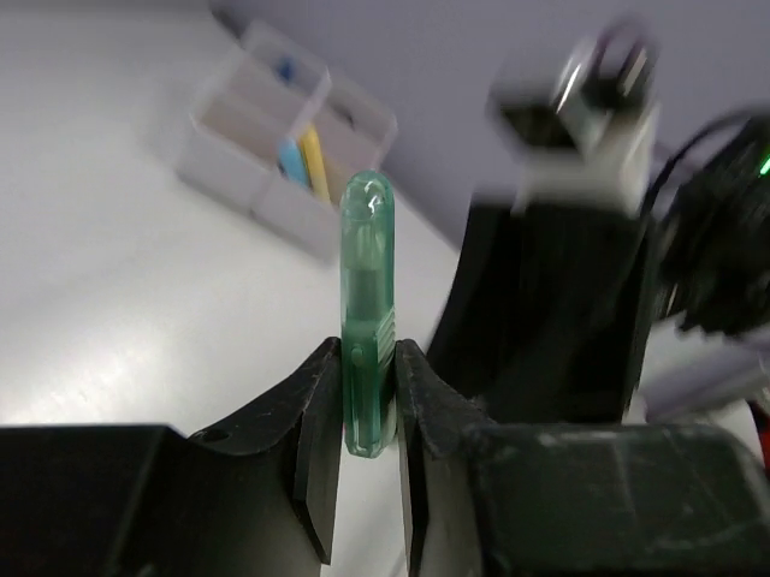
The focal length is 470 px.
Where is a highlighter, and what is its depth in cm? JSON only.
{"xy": [367, 215], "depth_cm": 12.0}
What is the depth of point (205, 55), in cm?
68.7
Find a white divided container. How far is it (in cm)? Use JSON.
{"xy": [247, 111], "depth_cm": 49.9}
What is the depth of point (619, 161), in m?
0.196
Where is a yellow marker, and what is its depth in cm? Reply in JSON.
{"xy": [308, 143], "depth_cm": 48.5}
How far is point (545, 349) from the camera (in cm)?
18.9
